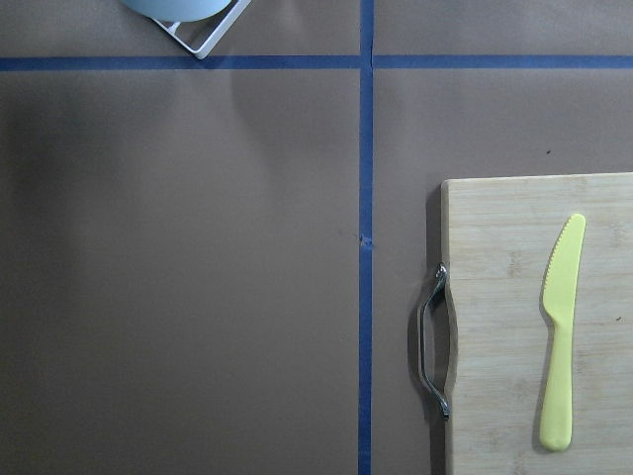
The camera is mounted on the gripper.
How far is the spot at [142, 342] from where the picture was taken?
13.9 inches.

Quick one: depth of the spot at [495, 448]?
13.6 inches.

The spot at [250, 79] to the spot at [45, 15], how far?
6.4 inches.

